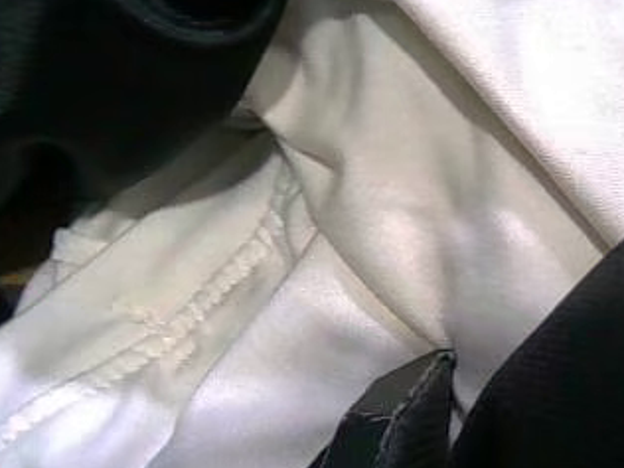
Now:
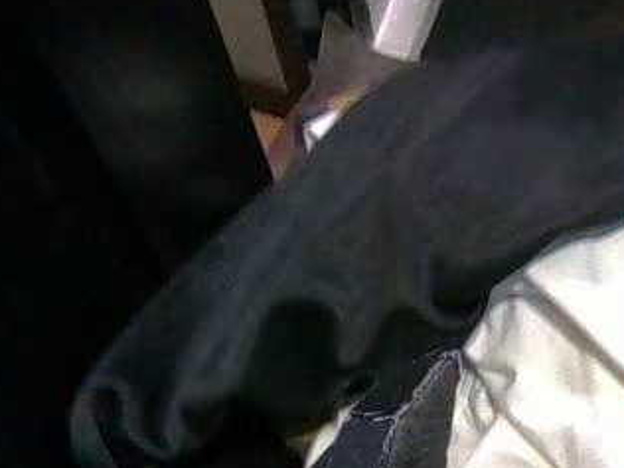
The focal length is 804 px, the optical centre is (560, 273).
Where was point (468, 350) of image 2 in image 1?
[268, 111]
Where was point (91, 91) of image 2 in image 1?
out of view
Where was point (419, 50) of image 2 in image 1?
out of view
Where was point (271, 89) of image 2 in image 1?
out of view
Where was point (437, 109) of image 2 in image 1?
out of view
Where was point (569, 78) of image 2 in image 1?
out of view
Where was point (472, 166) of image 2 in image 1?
out of view
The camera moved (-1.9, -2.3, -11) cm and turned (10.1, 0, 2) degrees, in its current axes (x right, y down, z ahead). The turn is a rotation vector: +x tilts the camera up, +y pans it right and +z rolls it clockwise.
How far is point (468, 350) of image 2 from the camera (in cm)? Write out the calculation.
Same point in image 1: (268, 111)
Lens distortion: small
Without the rotation = (268, 111) rotated by (-10.1, 0, -2) degrees = (270, 265)
Disparity in x = 270 - 468 = -198 px
Pixels from centre = 270 - 560 = -290 px
Depth = (focal length × move right - pixels from centre × move ahead) / disparity = (804 × (-1.9) - (-290) × (-11)) / (-198) = (-1527.6 - 3190) / (-198) = -4717.6 / (-198) = 23.8 cm
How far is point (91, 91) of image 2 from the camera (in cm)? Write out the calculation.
Same point in image 1: out of view, so can't triangulate
Estimated depth ≈ 25.2 cm
